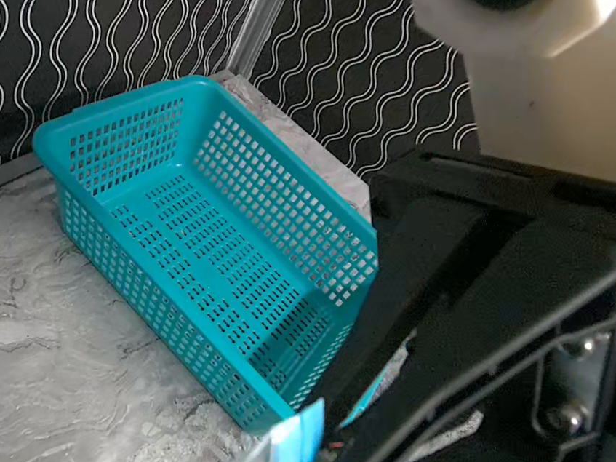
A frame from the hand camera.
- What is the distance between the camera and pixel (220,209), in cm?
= 60.7
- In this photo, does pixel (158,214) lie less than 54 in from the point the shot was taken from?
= yes
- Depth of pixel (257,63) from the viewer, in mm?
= 899
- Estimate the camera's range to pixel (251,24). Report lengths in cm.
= 84.0
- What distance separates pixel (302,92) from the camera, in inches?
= 34.8
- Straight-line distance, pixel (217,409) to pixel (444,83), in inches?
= 22.3
